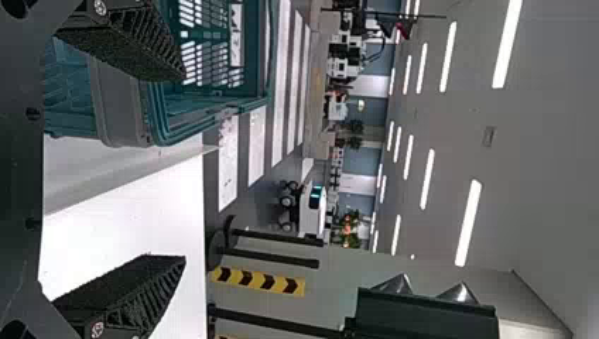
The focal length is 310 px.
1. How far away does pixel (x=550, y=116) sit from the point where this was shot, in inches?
102.9
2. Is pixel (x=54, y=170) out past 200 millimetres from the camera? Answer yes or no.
Yes
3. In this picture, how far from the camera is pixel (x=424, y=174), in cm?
651.7
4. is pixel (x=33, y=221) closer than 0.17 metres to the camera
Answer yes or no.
Yes
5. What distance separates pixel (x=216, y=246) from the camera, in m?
2.523
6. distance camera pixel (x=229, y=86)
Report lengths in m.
0.486
